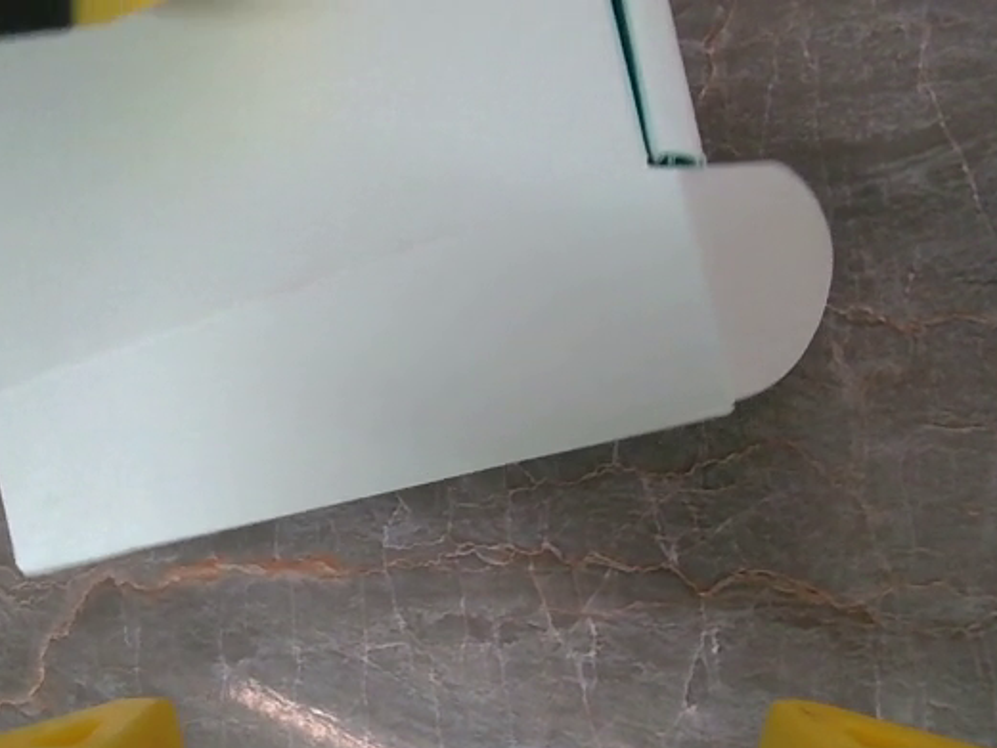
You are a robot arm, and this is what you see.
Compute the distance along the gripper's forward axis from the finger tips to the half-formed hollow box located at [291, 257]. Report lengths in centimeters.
6.7 centimeters
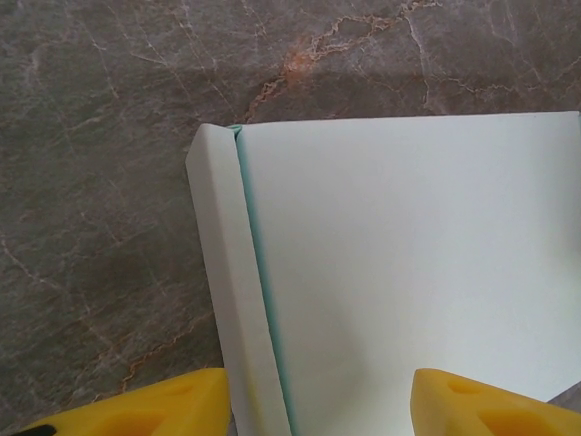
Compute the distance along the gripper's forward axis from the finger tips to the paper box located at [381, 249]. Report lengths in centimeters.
2.9 centimeters
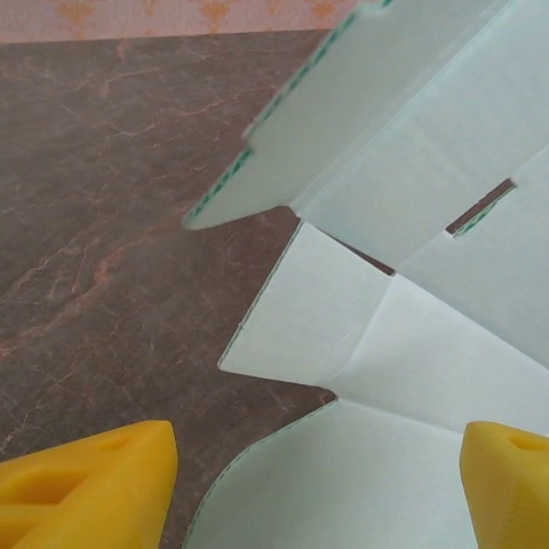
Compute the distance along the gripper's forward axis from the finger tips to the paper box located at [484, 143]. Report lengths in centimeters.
3.8 centimeters
